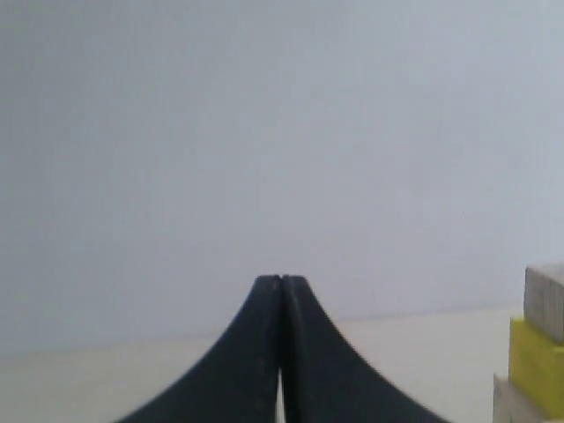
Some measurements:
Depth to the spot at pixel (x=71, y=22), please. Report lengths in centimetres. 59.0 centimetres.
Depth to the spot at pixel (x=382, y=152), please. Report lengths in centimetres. 67.5 centimetres.
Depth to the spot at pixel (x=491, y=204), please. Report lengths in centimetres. 71.3 centimetres.
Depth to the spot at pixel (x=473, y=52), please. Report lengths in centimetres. 66.0 centimetres.
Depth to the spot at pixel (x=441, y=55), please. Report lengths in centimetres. 65.6 centimetres.
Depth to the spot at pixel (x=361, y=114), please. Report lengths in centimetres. 65.9 centimetres.
